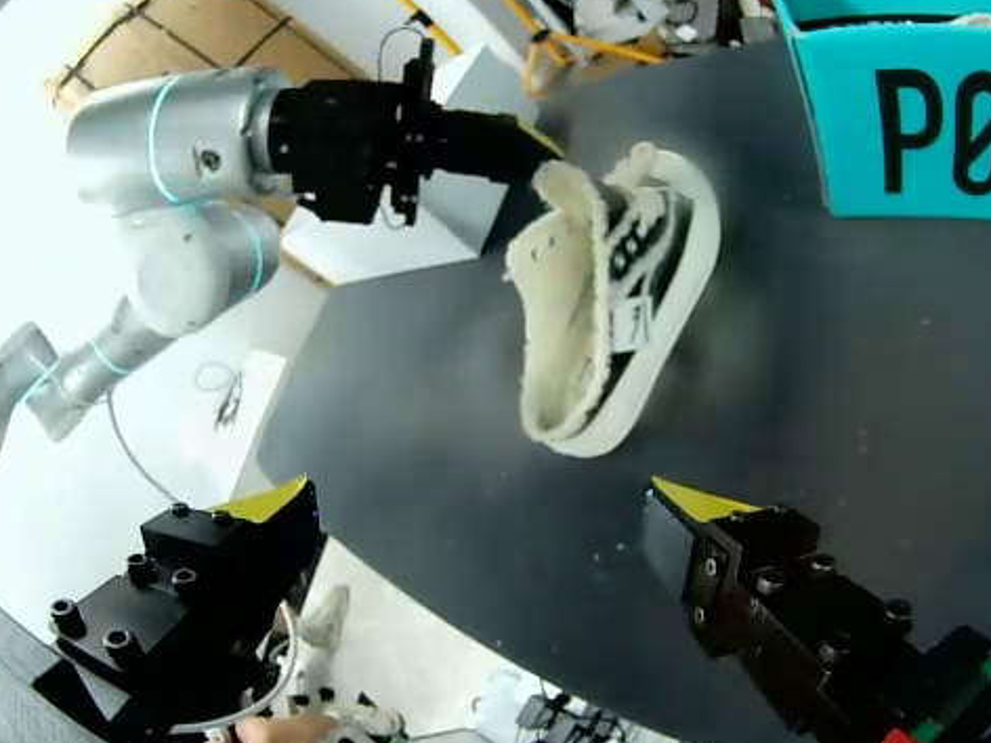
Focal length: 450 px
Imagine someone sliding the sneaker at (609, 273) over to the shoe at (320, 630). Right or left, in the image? Left.
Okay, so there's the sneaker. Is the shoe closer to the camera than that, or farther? Farther.
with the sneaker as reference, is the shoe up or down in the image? Down.
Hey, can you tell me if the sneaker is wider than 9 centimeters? Yep.
